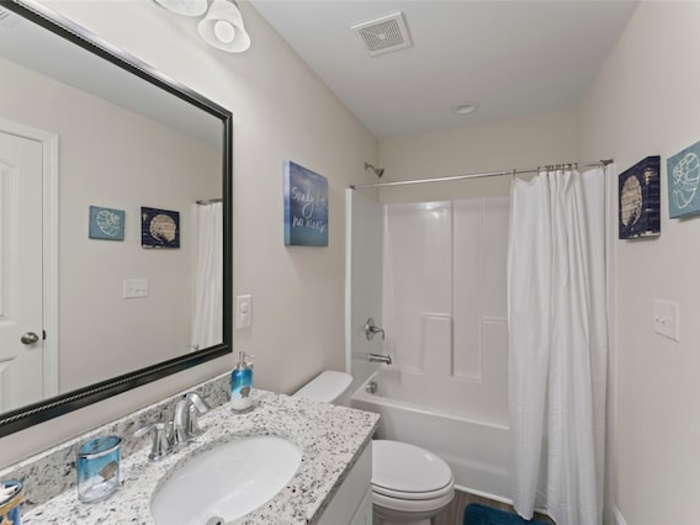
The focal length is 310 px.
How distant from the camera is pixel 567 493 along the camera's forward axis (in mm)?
1545

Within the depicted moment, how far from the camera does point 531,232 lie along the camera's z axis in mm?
1716

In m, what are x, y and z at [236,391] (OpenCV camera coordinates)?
(-0.40, 0.45, 1.09)

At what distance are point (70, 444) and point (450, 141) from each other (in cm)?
280

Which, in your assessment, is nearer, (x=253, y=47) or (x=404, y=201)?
(x=253, y=47)

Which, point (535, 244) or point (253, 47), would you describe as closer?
point (253, 47)

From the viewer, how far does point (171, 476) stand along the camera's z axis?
0.80 meters

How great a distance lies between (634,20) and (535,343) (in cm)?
154

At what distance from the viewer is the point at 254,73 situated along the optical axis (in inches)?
53.8

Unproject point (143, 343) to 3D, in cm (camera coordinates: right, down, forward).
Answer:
(-61, 24, 93)

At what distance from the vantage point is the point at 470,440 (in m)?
1.87

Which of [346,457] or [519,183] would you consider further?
[519,183]

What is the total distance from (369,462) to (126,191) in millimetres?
1106

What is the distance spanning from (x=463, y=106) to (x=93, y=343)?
243 centimetres

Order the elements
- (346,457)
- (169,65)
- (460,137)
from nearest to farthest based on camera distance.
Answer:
(346,457), (169,65), (460,137)

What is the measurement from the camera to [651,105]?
47.3 inches

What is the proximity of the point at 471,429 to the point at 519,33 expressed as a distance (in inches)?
84.0

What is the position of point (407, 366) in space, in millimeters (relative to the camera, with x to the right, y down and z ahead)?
(493, 895, 2666)

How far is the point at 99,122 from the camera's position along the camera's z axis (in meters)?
0.82

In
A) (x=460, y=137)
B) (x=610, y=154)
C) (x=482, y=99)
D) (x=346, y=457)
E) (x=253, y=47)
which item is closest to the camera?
(x=346, y=457)

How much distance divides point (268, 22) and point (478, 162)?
1818mm

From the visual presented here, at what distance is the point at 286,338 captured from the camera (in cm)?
156

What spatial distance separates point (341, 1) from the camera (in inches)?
51.5
